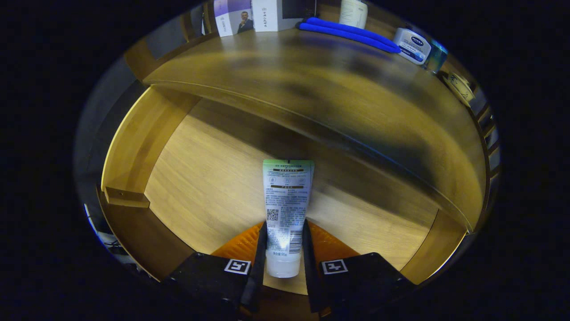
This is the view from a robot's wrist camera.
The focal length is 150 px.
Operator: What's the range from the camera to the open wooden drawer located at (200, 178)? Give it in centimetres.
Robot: around 16.2 centimetres
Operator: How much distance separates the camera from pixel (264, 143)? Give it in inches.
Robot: around 6.9 inches
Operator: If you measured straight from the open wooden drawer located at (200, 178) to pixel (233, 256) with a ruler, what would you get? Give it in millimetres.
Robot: around 127 millimetres
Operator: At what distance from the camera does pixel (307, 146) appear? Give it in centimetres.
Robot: around 17.4 centimetres
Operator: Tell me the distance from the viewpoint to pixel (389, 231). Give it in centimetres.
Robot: around 14.0 centimetres
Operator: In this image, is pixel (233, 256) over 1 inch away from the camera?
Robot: yes
